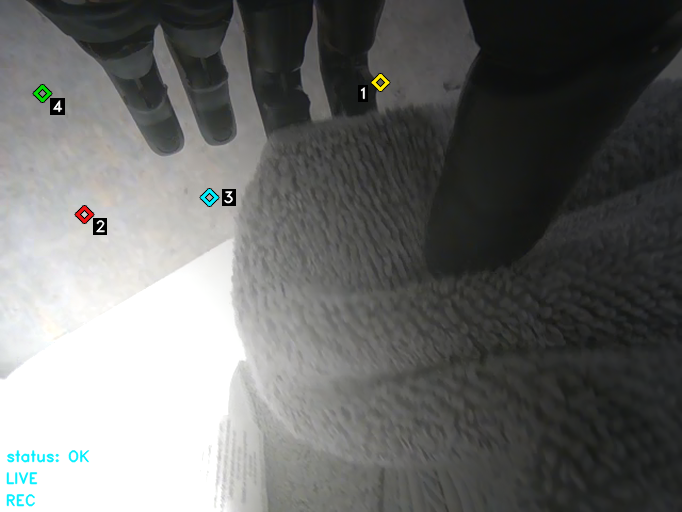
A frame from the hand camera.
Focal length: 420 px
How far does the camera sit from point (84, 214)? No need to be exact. I'd say 60 cm.
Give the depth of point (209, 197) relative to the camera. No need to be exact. Depth: 67 cm.
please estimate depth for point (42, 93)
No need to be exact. That's 55 cm.
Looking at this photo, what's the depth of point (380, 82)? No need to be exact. It's roughly 75 cm from the lens.
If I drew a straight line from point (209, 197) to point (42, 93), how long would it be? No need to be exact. My estimate is 25 cm.
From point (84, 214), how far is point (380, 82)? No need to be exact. Around 53 cm.
